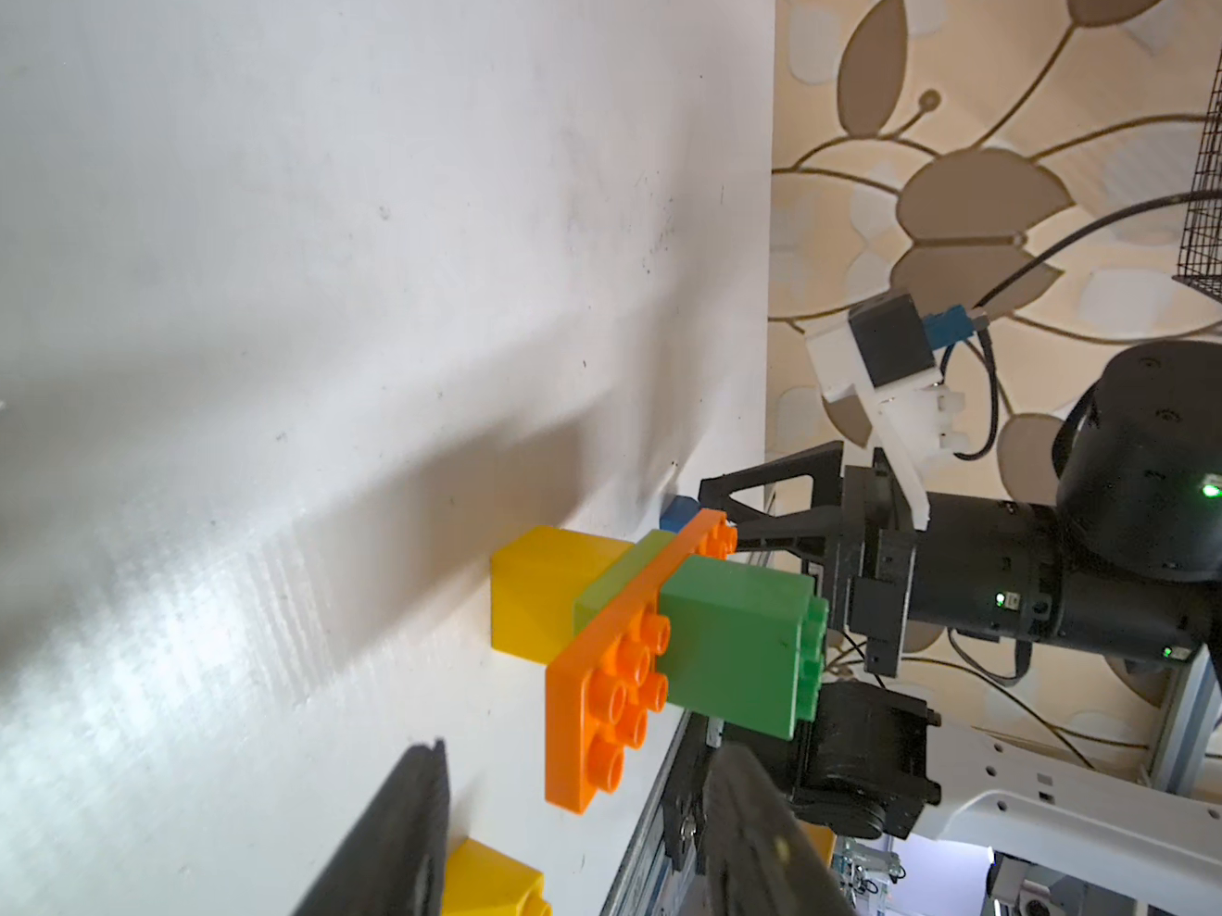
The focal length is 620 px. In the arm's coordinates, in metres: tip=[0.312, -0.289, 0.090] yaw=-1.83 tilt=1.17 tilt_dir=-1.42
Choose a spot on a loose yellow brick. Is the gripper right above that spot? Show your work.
Loose yellow brick: at (492, 912)
Going straight down, the gripper lands at: (257, 680)
Error right in the image ≈ 0.054 m
Error up in the image ≈ -0.084 m
Image right, in the arm's axes = (cos(yaw), sin(yaw)) = (cos(-1.83), sin(-1.83)) = (-0.256, -0.967)
Image up, in the arm's axes = (-sin(yaw), cos(yaw)) = (0.967, -0.256)
Move = error right * image right + error up * image up = 0.054 * (-0.256, -0.967) + (-0.084) * (0.967, -0.256) = (-0.095, -0.031) m
New position = tip + move = (0.312, -0.289) + (-0.095, -0.031) = (0.217, -0.320) m
Length of the move = sqrt((-0.095)^2 + (-0.031)^2) = 0.100 m
Lined up (within 0.02 m)? 0.100 >= 0.02, so no
